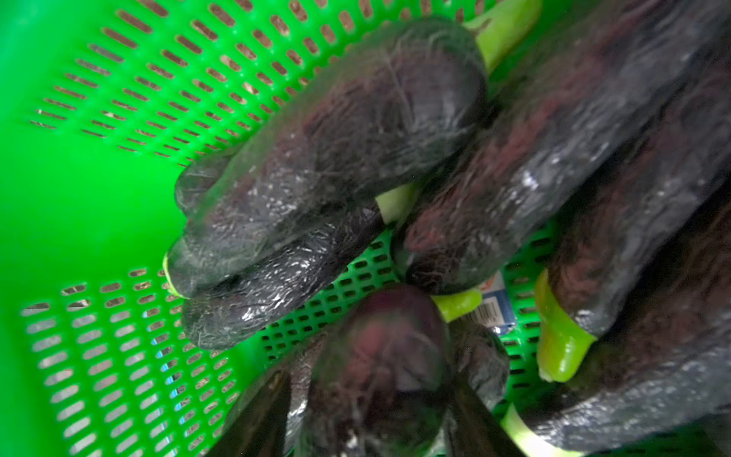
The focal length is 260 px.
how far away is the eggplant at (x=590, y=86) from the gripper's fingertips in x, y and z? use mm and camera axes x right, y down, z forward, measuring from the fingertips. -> (57, -86, -30)
